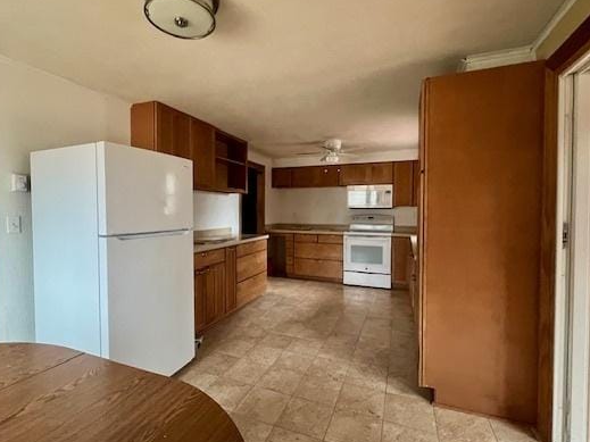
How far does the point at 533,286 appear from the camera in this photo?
1.66m

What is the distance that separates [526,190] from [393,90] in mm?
1275

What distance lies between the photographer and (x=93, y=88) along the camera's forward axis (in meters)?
2.31

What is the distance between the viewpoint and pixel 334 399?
75.7 inches

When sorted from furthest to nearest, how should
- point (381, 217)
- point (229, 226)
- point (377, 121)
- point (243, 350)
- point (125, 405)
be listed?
point (381, 217) > point (229, 226) > point (377, 121) > point (243, 350) > point (125, 405)

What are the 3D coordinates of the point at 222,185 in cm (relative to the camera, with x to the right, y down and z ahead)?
(-95, -45, 384)

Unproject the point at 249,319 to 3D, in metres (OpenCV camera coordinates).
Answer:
(-0.51, 1.10, 3.29)

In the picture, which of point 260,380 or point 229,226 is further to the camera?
point 229,226

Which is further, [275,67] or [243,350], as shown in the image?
[243,350]

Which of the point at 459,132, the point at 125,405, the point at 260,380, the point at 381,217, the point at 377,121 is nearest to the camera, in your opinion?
the point at 125,405

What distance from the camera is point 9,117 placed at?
185 cm

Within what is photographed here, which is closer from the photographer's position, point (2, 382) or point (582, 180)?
point (2, 382)

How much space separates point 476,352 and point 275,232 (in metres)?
3.80

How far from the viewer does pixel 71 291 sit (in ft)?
5.68

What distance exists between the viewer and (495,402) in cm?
175

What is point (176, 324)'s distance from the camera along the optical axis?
83.2 inches

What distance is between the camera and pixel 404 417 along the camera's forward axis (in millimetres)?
1765

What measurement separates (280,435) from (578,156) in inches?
79.1

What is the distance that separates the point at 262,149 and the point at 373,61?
2959 millimetres

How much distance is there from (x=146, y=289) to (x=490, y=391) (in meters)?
2.13

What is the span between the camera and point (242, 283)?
367 centimetres

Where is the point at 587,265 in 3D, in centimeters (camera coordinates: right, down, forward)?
(135, 21, 146)

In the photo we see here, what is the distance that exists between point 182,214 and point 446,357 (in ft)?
6.41
